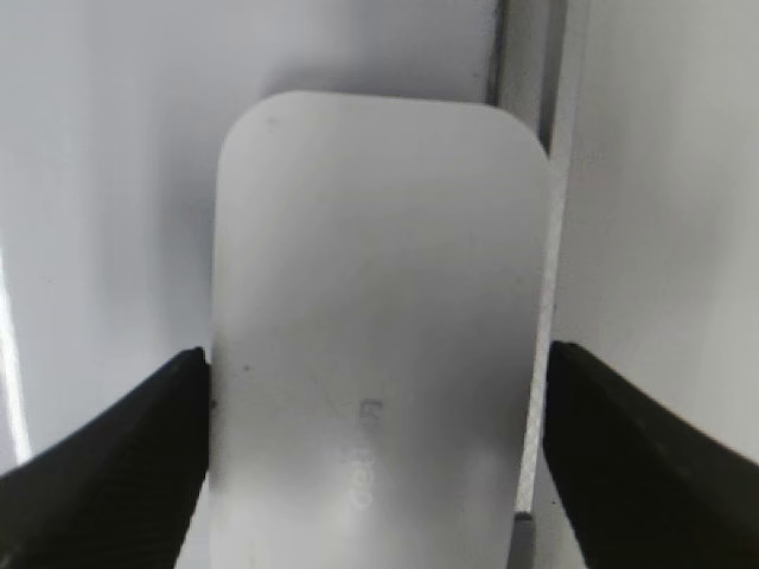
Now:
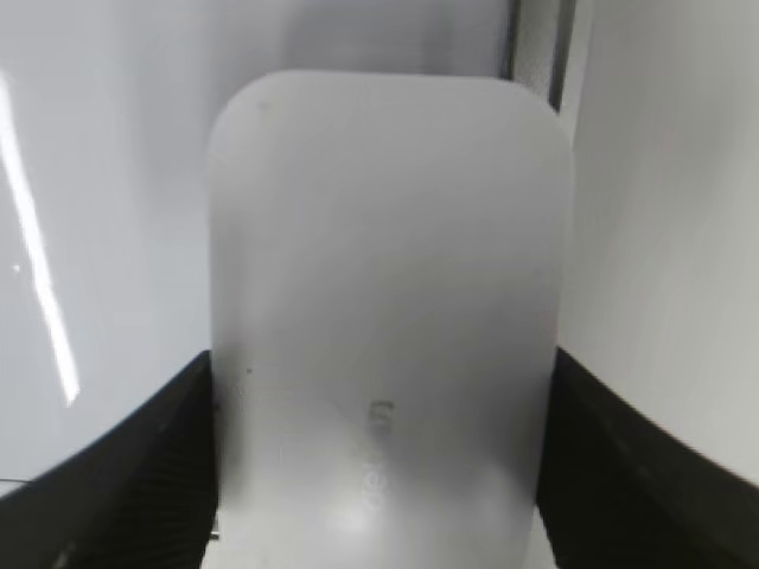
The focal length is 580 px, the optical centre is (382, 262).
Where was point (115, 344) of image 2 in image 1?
[38, 405]
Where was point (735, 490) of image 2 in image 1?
on the gripper
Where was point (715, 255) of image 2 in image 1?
[731, 298]
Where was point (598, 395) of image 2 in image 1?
on the gripper
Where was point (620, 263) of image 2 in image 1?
[626, 307]
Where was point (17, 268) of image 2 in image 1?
out of view
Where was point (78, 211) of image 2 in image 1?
[3, 243]
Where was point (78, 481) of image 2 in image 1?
on the gripper
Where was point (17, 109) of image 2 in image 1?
out of view
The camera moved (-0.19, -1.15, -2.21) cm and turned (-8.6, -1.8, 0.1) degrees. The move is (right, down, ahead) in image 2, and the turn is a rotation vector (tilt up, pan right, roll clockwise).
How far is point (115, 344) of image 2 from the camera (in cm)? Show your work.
Same point in image 1: (38, 405)
Lens distortion: small
With the camera's turn undone = (38, 405) rotated by (8.6, 1.8, -0.1) degrees = (70, 314)
Parallax in x = 70 - 115 = -45 px
Pixels from centre = 70 - 382 = -312 px
Depth = (focal length × move right - pixels from centre × move ahead) / parallax = (580 × (-0.19) - (-312) × (-2.21)) / (-45) = (-110.2 - 689.52) / (-45) = -799.72 / (-45) = 17.8 cm
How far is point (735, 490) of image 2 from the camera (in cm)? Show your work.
Same point in image 1: it moves with the camera, so can't triangulate
Estimated depth ≈ 7.1 cm
